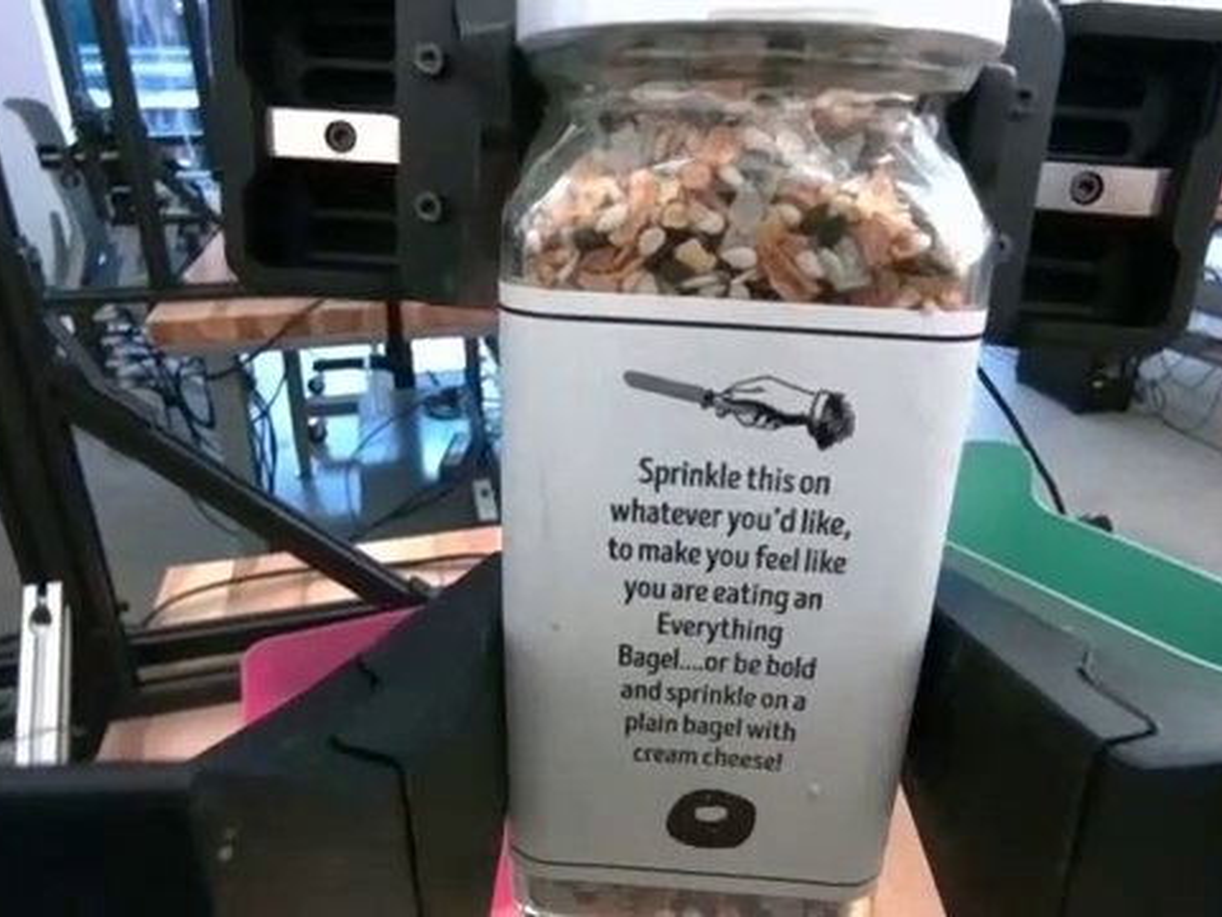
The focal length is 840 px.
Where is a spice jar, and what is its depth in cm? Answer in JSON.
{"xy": [749, 233], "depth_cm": 6.9}
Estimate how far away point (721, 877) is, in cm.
8.9
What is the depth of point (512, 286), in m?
0.073
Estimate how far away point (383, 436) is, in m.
2.688
